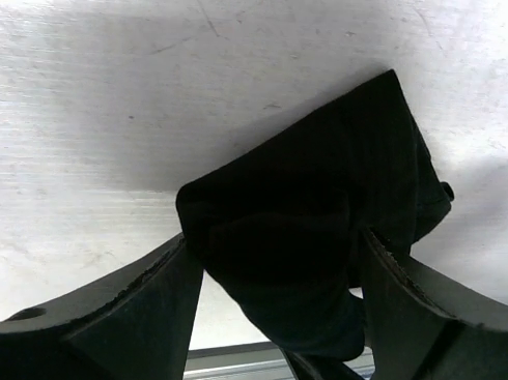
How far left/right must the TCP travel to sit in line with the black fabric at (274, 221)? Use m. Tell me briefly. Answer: Roughly 0.002 m left for the black fabric at (274, 221).
